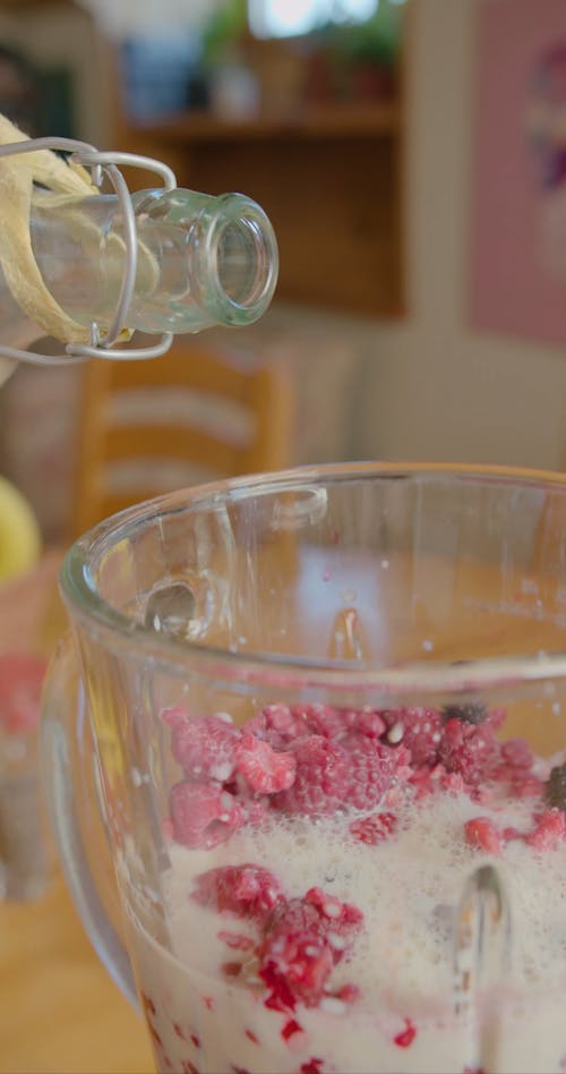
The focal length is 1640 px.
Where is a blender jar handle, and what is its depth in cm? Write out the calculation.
Pixel: (79, 811)
Edges: (59, 645), (134, 1005)
Span in pixels = sqrt((134 - 59)^2 + (1005 - 645)^2) = 368 px
Actual span: about 8.9 cm
Depth = focal length * actual span / span in pixels = 1640 * 8.9 / 368 = 39.7 cm
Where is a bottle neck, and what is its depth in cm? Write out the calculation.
Pixel: (171, 257)
Edges: (33, 248), (275, 269)
Span in pixels = sqrt((275 - 33)^2 + (269 - 248)^2) = 243 px
Actual span: about 5.5 cm
Depth = focal length * actual span / span in pixels = 1640 * 5.5 / 243 = 37.1 cm
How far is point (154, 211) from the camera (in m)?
0.366
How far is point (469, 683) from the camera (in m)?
0.304
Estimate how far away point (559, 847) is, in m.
0.337
